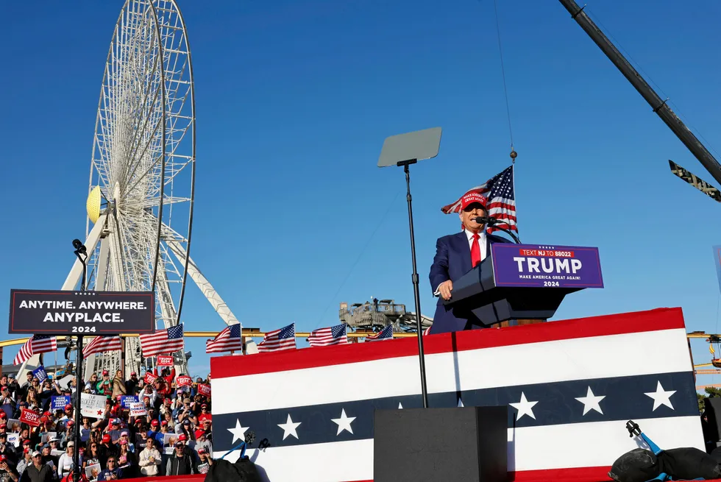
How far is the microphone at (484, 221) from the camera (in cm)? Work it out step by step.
Edge pixels: (475, 220), (498, 221)
True size parallel to the image plane: about 20.3 cm
Apparent size = sqrt((498 - 475)^2 + (221 - 220)^2) = 23 px
Focal length: about 700 px
Distance = focal length * true size / apparent size = 700 * 20.3 / 23 = 617.8 cm
